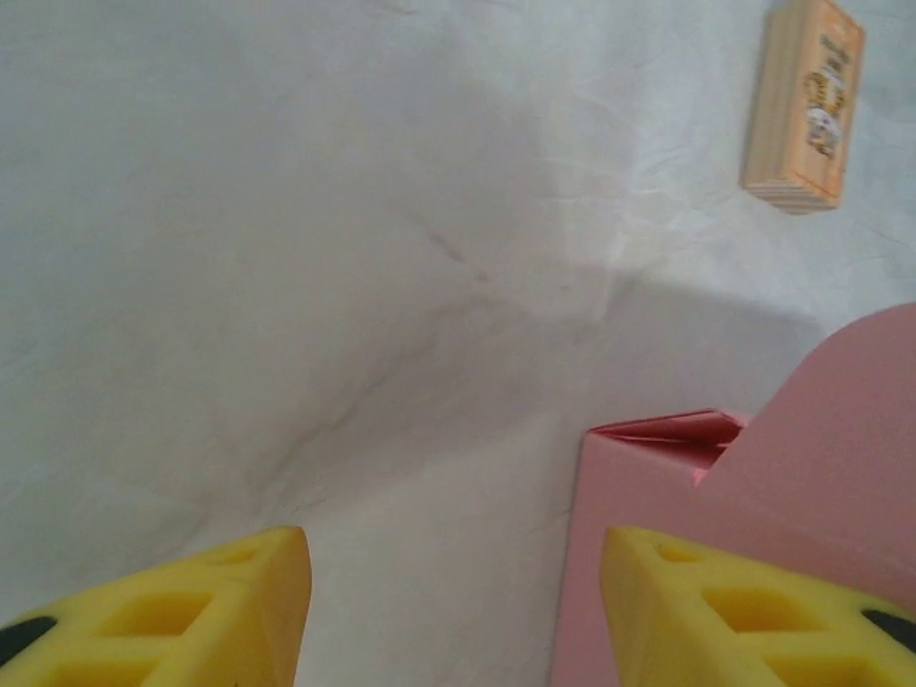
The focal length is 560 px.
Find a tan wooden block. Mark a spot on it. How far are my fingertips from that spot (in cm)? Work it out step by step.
Where the fingertips would meet: pixel (454, 558), depth ≈ 9.3 cm
Tan wooden block: pixel (805, 102), depth ≈ 16.5 cm
Ahead = object depth - fingertip depth = 16.5 - 9.3 = 7.2 cm
Right of the fingertips ≈ 10.4 cm
Down from the fingertips ≈ -10.7 cm
Distance = √(ahead² + right² + down²) = √(7.2² + 10.4² + (-10.7)²) = 16.6 cm
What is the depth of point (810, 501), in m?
0.09
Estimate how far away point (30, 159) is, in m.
0.09
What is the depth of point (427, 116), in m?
0.12
